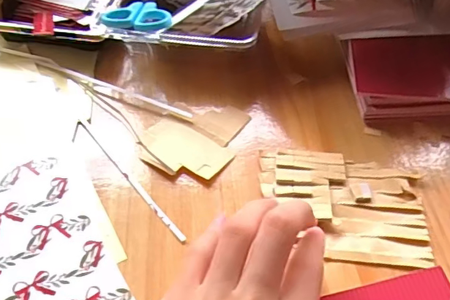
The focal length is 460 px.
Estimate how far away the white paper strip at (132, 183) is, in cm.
28.3
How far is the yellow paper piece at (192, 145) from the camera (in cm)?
29.5
